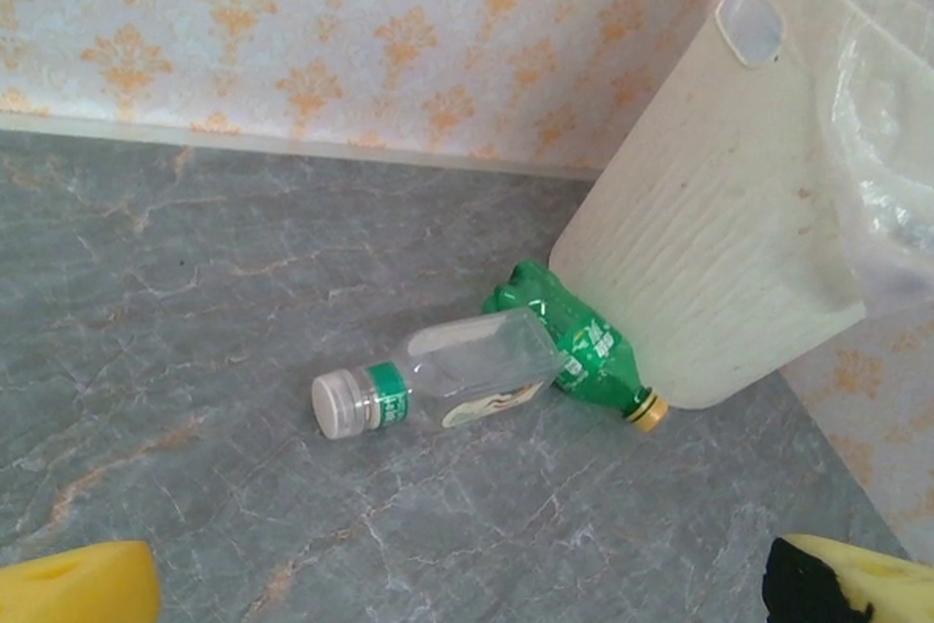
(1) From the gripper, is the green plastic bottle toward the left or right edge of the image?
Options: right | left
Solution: right
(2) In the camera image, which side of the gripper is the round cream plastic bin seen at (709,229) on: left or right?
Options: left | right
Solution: right
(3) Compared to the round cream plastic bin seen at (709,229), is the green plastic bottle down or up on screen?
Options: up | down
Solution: down
